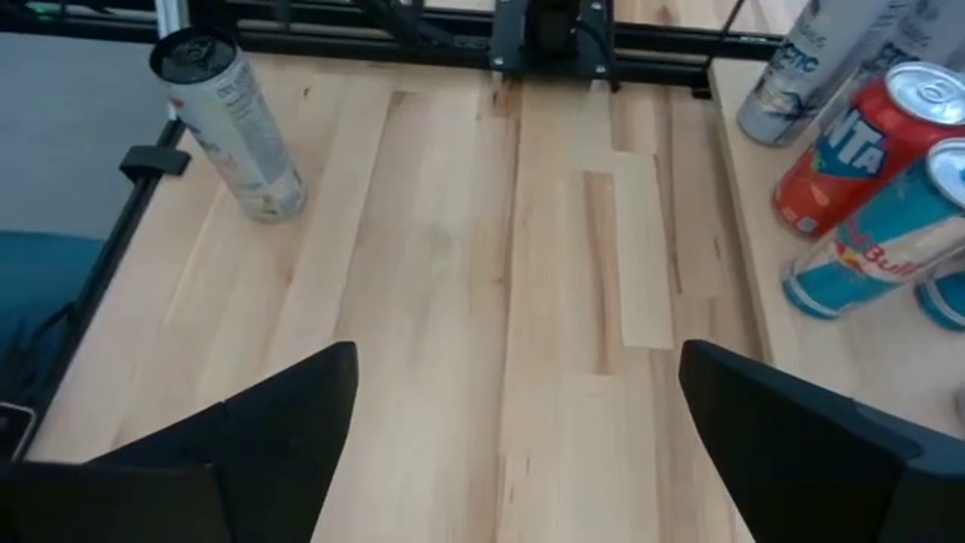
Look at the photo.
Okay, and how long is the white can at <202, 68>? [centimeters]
15.8
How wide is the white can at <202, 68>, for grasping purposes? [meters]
0.055
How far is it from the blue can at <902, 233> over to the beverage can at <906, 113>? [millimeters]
78
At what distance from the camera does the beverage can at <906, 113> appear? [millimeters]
291
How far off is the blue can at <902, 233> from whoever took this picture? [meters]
0.271
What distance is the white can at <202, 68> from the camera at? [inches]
12.1
